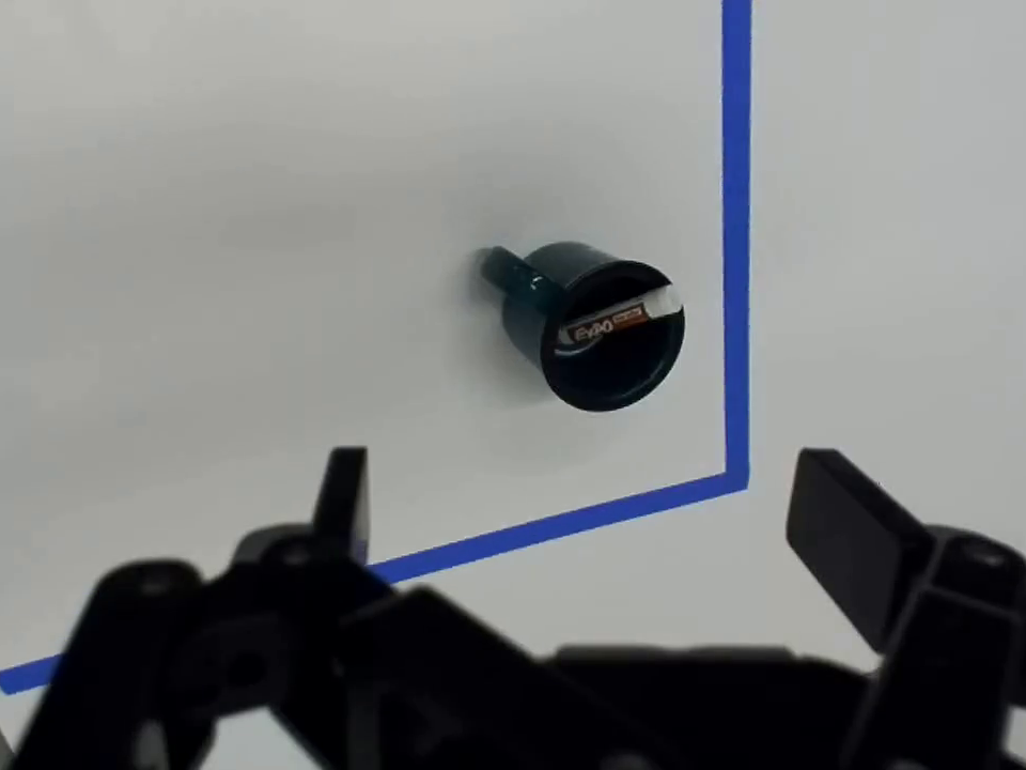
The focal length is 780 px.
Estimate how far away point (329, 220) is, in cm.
53.6
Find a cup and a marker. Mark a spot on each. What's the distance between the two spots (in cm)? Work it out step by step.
Cup: pixel (610, 381), depth ≈ 53.7 cm
Marker: pixel (622, 317), depth ≈ 51.4 cm
Gap across the image ≈ 4.2 cm
Depth gap = 53.7 − 51.4 = 2.3 cm
Straight-line distance = √(gap across the image² + depth gap²) = √(4.2² + 2.3²) = 4.8 cm
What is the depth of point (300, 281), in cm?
54.7
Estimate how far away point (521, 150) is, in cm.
54.8
